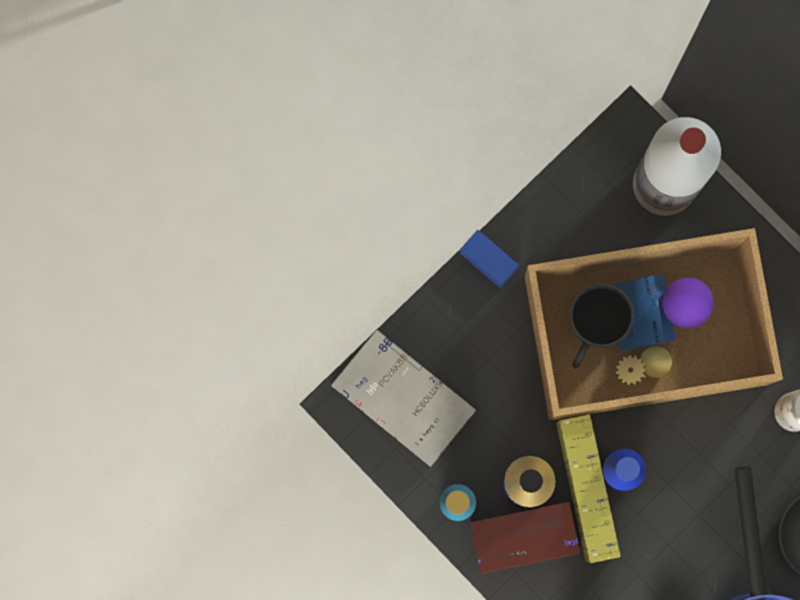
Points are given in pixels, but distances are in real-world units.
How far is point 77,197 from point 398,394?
98.6cm

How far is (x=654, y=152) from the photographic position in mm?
2274

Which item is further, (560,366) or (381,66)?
(381,66)

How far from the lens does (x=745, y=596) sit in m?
2.399

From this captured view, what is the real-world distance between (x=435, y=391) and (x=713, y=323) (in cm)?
39.2

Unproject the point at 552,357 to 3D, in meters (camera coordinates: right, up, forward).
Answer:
(0.208, -0.078, 2.487)

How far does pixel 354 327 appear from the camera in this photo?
316.0cm

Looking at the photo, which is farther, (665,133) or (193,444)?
(193,444)

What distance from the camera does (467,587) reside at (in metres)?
3.104

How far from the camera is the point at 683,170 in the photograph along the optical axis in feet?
7.382

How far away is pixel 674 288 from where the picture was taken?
2.399 meters

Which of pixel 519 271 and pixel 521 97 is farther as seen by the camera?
pixel 521 97

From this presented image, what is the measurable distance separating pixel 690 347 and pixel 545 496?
305 millimetres

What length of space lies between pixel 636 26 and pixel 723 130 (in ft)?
0.971

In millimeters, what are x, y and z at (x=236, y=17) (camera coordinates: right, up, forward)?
(-290, 500, 3227)

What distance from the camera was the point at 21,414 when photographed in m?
3.162

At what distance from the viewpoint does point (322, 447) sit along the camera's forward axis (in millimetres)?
3139
